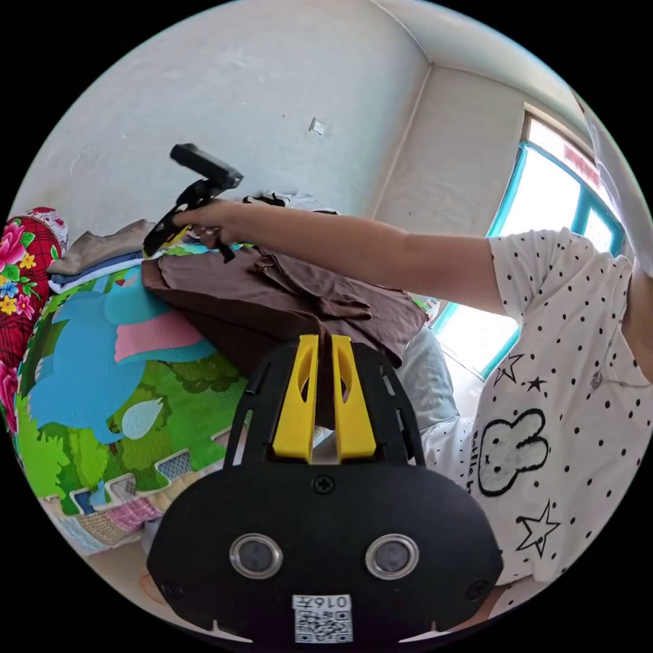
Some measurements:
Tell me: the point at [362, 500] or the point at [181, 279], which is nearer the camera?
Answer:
The point at [362, 500].
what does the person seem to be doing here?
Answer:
they seem to be folding clothes on a bed using hand-held grippers.
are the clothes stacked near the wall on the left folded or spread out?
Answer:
folded
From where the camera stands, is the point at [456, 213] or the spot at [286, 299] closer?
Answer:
The spot at [286, 299].
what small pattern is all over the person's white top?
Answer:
black polka dots
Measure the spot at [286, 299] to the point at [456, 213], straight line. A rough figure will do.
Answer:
231 centimetres.
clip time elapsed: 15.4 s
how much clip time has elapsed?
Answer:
15.4 s
